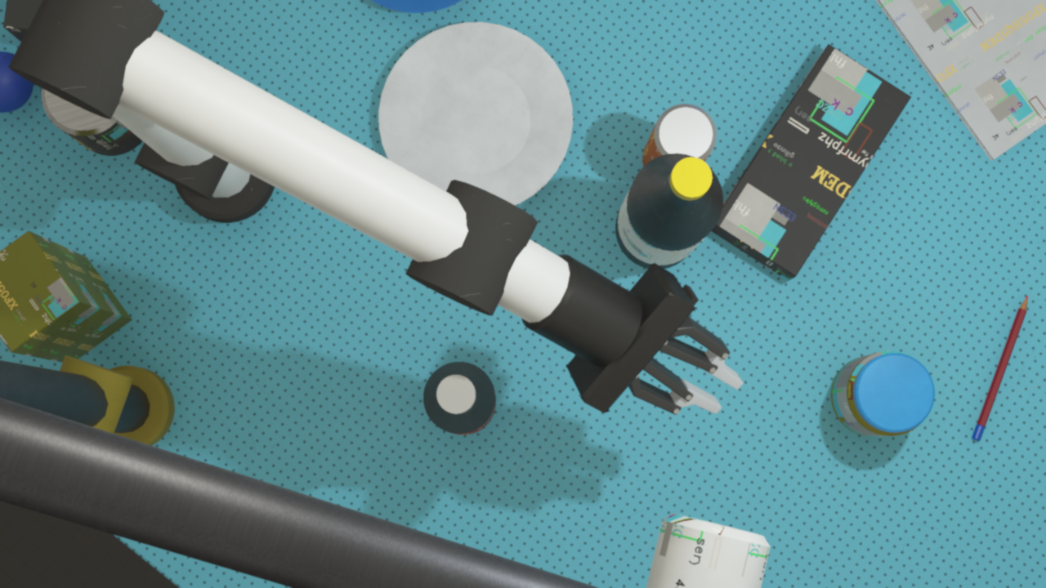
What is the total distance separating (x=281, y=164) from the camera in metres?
1.12

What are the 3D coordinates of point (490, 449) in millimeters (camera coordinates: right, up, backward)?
(-29, -141, -1557)

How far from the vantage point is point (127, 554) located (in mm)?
2430

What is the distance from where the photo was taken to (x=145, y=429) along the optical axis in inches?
59.86

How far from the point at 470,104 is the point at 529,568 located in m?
0.78

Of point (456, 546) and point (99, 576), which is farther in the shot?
point (99, 576)

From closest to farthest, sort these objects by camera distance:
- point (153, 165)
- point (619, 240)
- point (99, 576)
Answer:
point (153, 165), point (619, 240), point (99, 576)

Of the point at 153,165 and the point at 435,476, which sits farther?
the point at 435,476

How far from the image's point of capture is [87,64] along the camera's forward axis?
1035mm

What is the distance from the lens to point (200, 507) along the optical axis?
79.5cm

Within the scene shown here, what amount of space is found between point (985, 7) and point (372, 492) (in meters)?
0.72

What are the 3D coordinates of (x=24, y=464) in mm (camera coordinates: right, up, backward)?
(-223, -76, -769)

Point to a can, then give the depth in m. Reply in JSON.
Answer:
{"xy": [681, 133], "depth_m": 1.449}

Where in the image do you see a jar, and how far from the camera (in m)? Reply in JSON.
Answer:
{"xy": [882, 394], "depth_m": 1.460}

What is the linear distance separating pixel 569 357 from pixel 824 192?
27.3 cm

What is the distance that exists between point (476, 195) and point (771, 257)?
426mm

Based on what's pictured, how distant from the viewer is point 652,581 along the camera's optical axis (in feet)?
3.83

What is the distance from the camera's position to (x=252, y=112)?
1099mm

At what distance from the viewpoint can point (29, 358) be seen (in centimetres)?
156.0
